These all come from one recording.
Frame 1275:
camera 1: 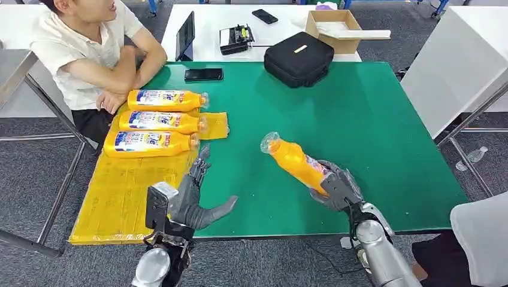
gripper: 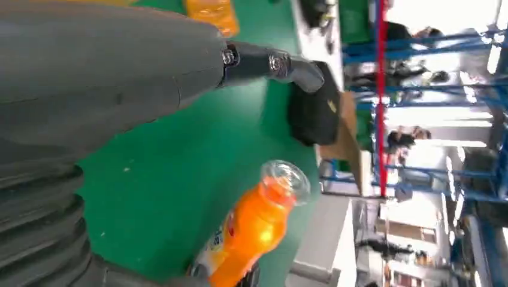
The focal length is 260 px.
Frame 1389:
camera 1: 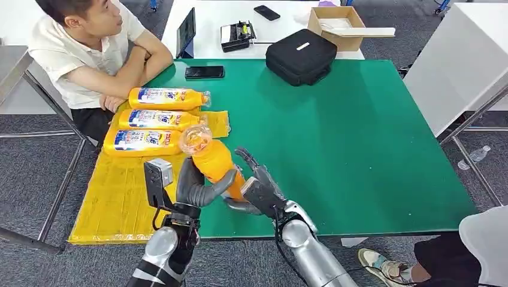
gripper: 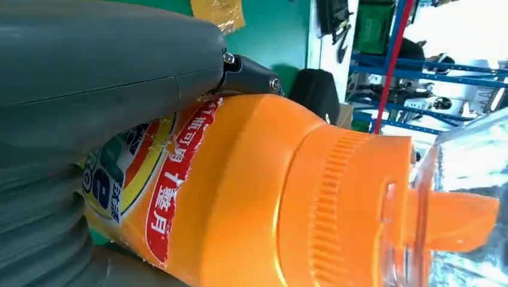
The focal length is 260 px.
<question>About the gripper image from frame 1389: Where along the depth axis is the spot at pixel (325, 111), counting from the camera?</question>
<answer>30.9 inches</answer>
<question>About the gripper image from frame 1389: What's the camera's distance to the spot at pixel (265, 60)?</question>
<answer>24.5 inches</answer>
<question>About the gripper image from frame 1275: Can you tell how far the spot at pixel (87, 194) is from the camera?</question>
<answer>11.9 inches</answer>
